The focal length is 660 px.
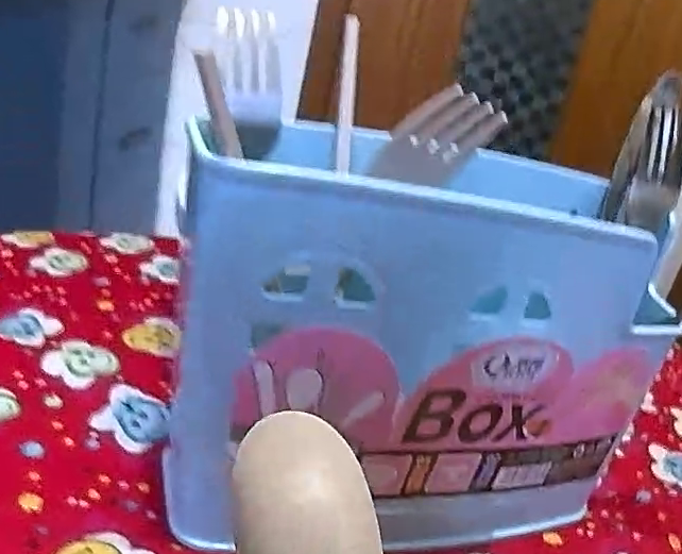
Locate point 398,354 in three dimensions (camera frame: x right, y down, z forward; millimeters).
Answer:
(17, 23, 195)

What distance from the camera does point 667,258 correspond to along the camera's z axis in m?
1.45

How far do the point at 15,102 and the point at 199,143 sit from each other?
2.519 ft

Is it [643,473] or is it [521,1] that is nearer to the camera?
[643,473]

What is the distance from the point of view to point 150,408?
28.7 centimetres

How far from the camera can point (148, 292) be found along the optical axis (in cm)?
38.9

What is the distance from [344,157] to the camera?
226 millimetres

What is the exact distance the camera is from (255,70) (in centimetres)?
21.3

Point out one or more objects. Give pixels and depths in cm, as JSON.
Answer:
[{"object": "beige plastic spoon", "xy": [307, 553], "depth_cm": 11.7}]

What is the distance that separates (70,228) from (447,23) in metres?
0.86

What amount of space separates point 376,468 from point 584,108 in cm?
135.5

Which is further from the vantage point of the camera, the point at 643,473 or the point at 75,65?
the point at 75,65

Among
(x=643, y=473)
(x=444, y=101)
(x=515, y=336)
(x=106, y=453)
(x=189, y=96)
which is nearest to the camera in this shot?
(x=444, y=101)

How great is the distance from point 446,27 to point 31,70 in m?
0.86

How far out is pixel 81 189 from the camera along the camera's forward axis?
1.09 meters

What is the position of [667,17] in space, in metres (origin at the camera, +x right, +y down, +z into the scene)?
(0.710, -0.624, 1.264)

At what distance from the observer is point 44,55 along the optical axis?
83.9cm

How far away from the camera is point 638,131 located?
258mm
